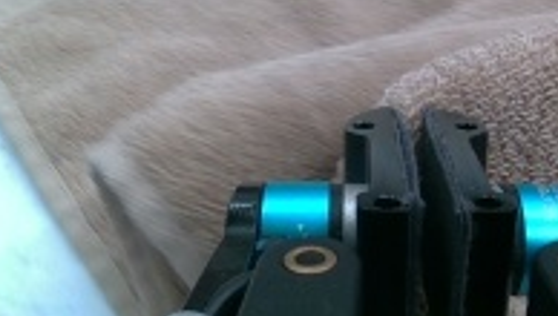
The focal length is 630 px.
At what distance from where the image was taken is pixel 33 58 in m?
0.205

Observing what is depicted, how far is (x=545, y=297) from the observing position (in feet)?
0.225

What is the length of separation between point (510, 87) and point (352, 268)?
8.4cm

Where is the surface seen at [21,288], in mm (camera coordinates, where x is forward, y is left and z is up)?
(166, 64, -33)

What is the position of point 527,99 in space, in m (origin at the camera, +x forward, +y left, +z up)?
(0.136, -0.057, 0.013)

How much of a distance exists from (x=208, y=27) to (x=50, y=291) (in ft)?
0.312

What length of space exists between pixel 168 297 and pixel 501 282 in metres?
0.083

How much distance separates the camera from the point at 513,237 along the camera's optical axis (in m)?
0.079

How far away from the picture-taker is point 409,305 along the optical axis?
83 millimetres

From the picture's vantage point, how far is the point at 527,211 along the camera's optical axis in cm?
8.0

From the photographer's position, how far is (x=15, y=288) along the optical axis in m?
0.166

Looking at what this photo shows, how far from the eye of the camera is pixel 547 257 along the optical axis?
0.232ft

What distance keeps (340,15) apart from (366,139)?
0.118 m

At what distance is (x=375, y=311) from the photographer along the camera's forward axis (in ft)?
0.275

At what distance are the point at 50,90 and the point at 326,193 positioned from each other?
0.446 feet

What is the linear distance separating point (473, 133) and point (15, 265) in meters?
0.124

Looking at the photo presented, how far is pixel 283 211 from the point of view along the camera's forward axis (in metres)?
0.088

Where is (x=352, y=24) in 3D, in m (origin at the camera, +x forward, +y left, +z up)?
(0.207, -0.025, 0.045)
